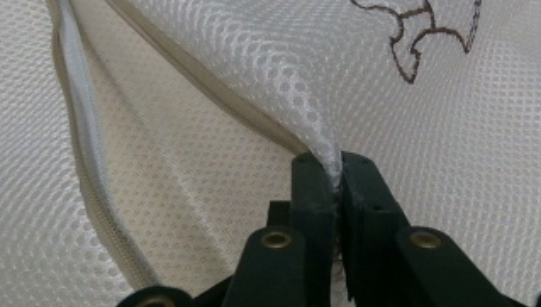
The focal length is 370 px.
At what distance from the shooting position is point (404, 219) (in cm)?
7.7

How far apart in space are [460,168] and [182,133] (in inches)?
5.16

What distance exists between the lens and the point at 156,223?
0.145 meters

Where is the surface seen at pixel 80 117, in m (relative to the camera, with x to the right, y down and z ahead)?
(-0.083, -0.016, 0.168)

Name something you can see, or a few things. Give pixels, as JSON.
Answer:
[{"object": "white mesh", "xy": [312, 117]}]

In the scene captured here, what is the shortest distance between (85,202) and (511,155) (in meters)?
0.191

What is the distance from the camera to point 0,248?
0.424 feet

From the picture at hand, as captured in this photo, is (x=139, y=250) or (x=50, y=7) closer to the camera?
(x=139, y=250)

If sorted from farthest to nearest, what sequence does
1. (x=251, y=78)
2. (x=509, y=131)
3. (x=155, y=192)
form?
(x=509, y=131) > (x=155, y=192) > (x=251, y=78)

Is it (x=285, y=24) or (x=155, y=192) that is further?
(x=285, y=24)

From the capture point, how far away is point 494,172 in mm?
170

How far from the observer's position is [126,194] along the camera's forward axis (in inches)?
5.95

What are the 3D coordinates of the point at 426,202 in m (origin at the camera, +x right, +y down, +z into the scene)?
(0.072, 0.023, 0.165)

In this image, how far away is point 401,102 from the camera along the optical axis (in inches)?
7.19

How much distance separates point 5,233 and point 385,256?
0.128 metres

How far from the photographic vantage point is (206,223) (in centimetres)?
14.6

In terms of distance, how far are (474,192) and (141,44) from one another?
16.8cm

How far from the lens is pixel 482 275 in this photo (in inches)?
2.35
